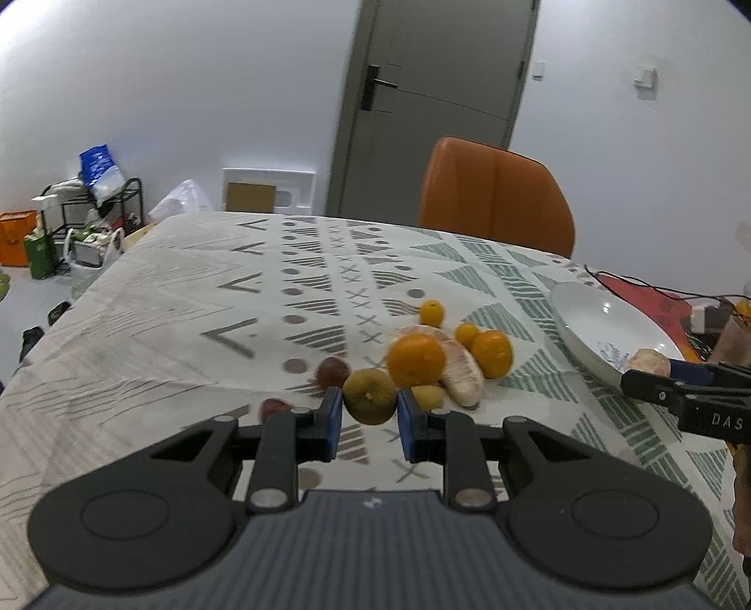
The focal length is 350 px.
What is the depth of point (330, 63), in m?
1.299
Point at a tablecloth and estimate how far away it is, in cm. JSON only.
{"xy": [179, 301], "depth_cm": 28.3}
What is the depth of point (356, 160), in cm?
158.4
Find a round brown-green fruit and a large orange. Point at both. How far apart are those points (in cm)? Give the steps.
Round brown-green fruit: at (370, 395), depth: about 13.9 cm
Large orange: at (416, 359), depth: about 23.6 cm
Gap in the image plane: about 3.1 cm
Depth gap = 23.6 - 13.9 = 9.7 cm
Straight-line distance = sqrt(gap in the image plane^2 + depth gap^2) = sqrt(3.1^2 + 9.7^2) = 10.2 cm
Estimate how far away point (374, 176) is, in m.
1.640
